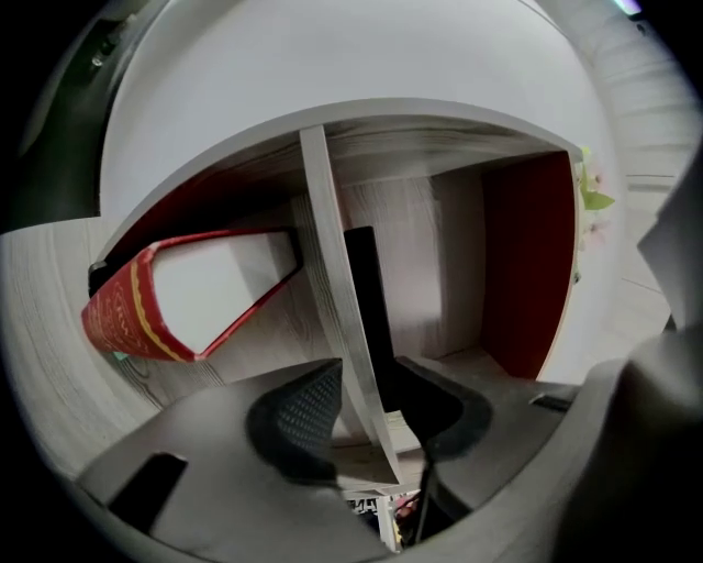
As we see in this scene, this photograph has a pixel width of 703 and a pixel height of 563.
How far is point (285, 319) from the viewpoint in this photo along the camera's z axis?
235 millimetres

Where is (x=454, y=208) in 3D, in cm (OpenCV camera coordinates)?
(13.0, -9.7, 19.6)

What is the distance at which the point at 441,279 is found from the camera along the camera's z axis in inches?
8.73

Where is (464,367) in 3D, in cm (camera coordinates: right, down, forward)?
(18.8, 15.6, 24.4)

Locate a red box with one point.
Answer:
(124,322)

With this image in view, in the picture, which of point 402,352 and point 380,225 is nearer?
point 380,225

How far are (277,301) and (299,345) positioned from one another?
0.266 feet

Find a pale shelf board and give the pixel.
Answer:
[327, 265]

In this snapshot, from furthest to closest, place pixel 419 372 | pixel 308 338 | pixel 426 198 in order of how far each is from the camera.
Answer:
pixel 308 338, pixel 426 198, pixel 419 372

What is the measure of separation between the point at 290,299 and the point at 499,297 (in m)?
0.312

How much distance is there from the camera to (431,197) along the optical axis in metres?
0.192

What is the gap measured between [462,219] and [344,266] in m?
0.205

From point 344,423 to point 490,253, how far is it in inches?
17.18

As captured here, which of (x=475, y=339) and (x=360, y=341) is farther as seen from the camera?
(x=475, y=339)

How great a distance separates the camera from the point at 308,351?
0.253 meters

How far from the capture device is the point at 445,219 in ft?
0.647

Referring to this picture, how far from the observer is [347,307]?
94mm

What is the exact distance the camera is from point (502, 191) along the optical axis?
0.510 ft

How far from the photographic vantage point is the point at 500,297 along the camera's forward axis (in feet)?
0.665
